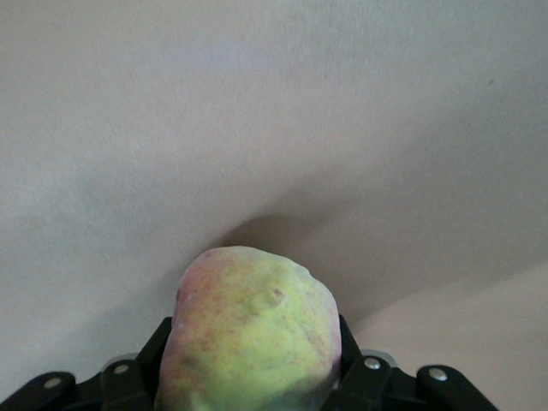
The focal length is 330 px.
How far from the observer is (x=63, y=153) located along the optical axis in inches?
5.69

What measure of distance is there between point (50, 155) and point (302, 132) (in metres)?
0.111

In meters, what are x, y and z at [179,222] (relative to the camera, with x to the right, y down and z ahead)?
(-0.045, 0.007, 0.153)

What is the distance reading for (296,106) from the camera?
0.457 feet

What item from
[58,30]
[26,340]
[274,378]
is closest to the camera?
[274,378]

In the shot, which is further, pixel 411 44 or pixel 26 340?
pixel 26 340

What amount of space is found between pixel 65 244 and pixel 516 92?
0.212m

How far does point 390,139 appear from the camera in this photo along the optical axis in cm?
14.3

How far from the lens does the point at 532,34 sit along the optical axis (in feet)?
0.430

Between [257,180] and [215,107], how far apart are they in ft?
0.117

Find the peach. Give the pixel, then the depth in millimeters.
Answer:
(252, 330), 104 millimeters

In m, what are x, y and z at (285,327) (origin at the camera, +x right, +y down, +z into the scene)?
(0.003, 0.039, 0.107)

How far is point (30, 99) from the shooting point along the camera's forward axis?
0.453 ft

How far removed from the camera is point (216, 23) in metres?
0.130

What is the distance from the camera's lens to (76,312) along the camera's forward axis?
166mm

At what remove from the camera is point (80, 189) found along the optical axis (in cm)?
14.9

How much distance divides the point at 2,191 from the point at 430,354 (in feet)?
0.734

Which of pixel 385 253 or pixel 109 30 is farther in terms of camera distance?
pixel 385 253
